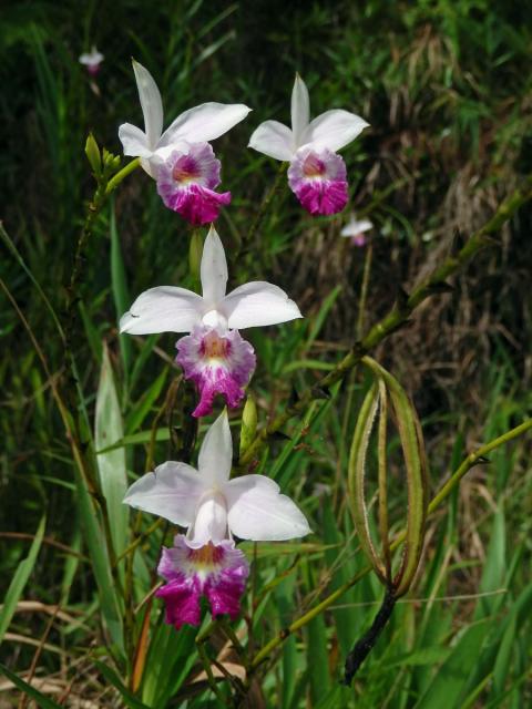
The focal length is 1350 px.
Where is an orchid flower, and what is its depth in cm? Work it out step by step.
Position in the image: (213, 525)
Edge pixels: (197, 623), (226, 412)
Size in pixels = sqrt((226 - 197)**2 + (623 - 412)**2) = 213 px
Actual size ~ 8.2 cm
Depth = focal length * actual size / size in pixels = 1350 * 8.2 / 213 = 52.0 cm
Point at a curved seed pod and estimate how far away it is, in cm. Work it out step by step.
Position in the image: (411, 472)
Edge pixels: (380, 366), (398, 596)
Size in pixels = sqrt((398 - 380)**2 + (596 - 366)**2) = 231 px
Actual size ~ 8.3 cm
Depth = focal length * actual size / size in pixels = 1350 * 8.3 / 231 = 48.5 cm
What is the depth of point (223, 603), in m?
0.497
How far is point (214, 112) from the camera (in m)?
0.563
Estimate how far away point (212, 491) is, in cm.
52.6
